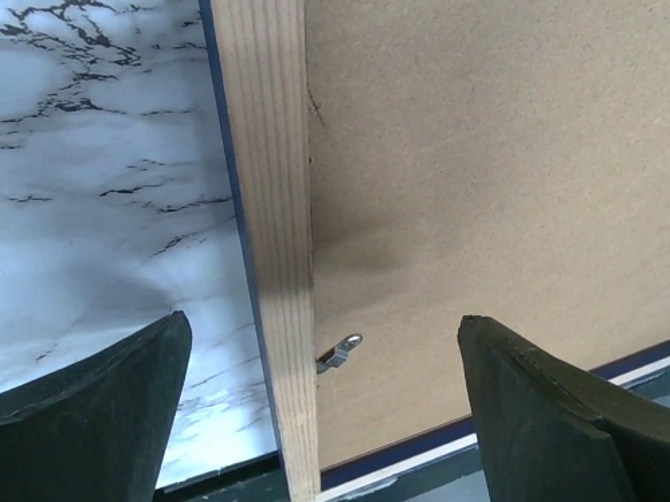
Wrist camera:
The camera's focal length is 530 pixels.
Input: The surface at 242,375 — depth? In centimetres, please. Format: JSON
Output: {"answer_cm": 19.1}
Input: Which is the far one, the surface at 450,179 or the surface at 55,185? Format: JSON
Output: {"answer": "surface at 450,179"}
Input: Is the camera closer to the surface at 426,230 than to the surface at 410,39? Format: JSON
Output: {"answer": false}
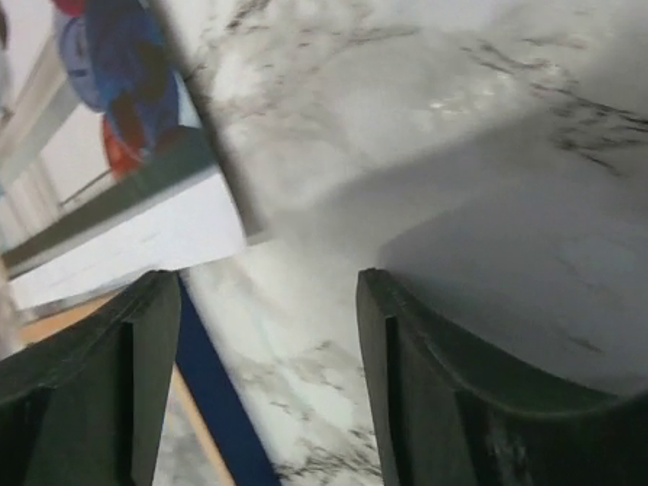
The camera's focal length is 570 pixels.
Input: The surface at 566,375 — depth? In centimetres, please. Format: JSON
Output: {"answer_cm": 12.4}
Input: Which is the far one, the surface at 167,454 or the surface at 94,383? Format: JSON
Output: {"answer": "surface at 167,454"}
